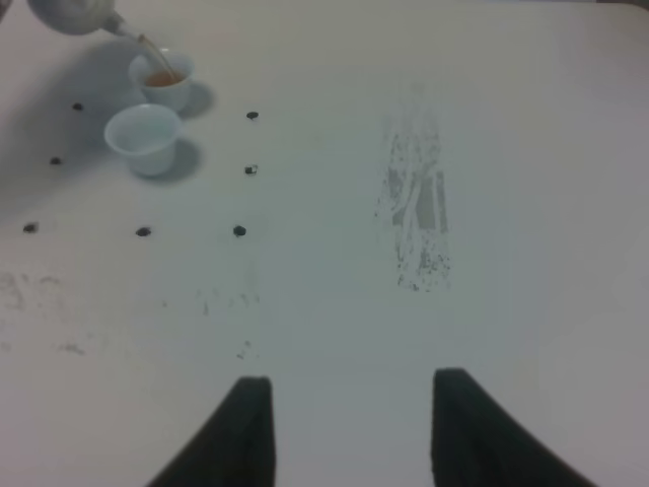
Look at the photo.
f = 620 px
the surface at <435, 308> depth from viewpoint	0.434 m.
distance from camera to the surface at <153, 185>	0.507 m.
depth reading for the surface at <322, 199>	0.498 m.
